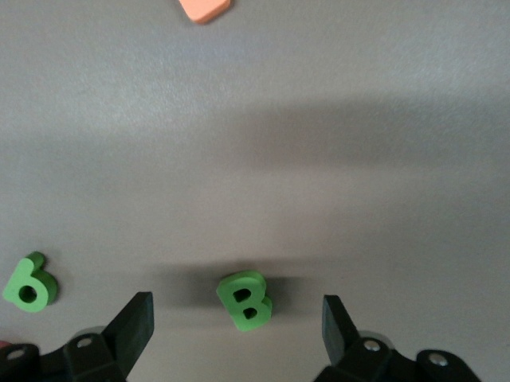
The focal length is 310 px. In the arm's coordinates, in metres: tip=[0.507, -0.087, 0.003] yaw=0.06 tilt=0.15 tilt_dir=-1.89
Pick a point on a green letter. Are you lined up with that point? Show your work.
Green letter: at (241, 290)
Where the gripper would land: (238, 307)
Gap right in the picture ≈ 0.001 m
Gap up in the picture ≈ 0.007 m
Picture right, in the arm's axes = (cos(yaw), sin(yaw)) = (cos(0.06), sin(0.06)) = (0.998, 0.060)
Picture up, in the arm's axes = (-sin(yaw), cos(yaw)) = (-0.060, 0.998)
Move = gap right × picture right + gap up × picture up = 0.001 × (0.998, 0.060) + 0.007 × (-0.060, 0.998) = (0.001, 0.007) m
New position = tip + move = (0.507, -0.087) + (0.001, 0.007) = (0.508, -0.080) m
Distance to move = √(0.001² + 0.007²) = 0.007 m
Lined up (within 0.02 m)? 0.007 < 0.02, so yes
